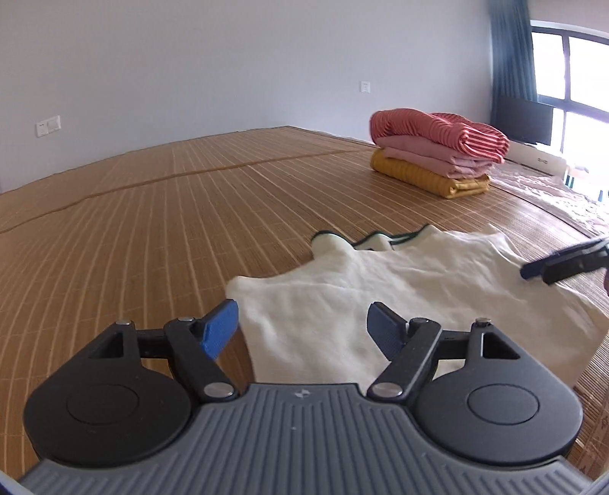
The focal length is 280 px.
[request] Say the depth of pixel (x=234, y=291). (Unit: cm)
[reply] 23
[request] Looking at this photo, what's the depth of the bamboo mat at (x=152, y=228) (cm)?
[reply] 40
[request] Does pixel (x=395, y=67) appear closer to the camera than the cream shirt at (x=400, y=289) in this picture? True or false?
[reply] False
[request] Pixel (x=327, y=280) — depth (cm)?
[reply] 25
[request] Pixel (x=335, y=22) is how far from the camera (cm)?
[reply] 146
